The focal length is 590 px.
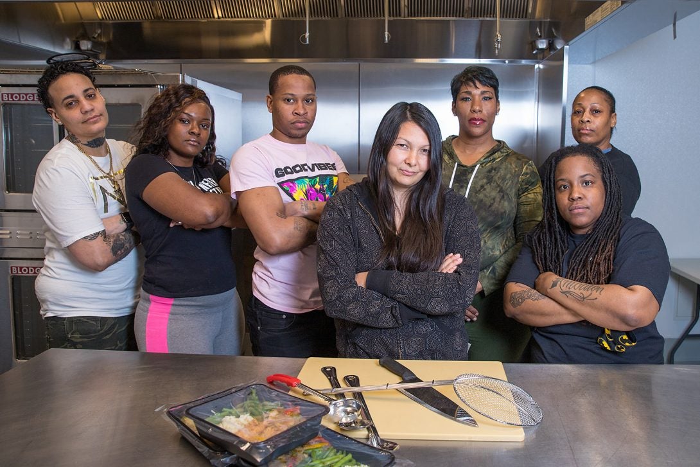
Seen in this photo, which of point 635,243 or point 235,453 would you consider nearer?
point 235,453

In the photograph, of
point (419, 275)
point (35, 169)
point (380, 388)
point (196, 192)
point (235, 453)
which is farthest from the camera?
point (35, 169)

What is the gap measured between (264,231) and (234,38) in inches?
92.2

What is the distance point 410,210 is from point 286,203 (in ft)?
1.59

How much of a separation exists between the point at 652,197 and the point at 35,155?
379cm

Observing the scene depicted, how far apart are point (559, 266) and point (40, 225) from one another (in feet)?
7.73

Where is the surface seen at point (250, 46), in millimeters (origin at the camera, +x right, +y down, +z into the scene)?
(-649, -1215, 3826)

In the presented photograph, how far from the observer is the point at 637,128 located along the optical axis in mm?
4012

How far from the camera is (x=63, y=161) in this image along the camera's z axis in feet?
6.51

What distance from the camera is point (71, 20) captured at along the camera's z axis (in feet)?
12.5

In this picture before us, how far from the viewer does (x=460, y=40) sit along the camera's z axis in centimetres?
376

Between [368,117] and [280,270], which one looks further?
[368,117]

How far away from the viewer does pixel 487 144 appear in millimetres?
2277

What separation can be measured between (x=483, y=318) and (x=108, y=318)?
1365mm

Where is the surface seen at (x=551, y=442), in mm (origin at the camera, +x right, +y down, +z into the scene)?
(376, 389, 1097)

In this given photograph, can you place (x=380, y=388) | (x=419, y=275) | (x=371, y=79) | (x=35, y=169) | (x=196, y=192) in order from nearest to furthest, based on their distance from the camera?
1. (x=380, y=388)
2. (x=419, y=275)
3. (x=196, y=192)
4. (x=35, y=169)
5. (x=371, y=79)

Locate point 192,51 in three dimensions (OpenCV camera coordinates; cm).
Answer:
(-104, -120, 387)

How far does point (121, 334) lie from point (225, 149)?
4.43 ft

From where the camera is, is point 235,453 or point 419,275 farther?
point 419,275

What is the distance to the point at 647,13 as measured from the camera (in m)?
2.62

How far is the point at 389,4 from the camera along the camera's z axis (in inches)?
145

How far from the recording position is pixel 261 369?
143cm

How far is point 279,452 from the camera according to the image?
0.95 m
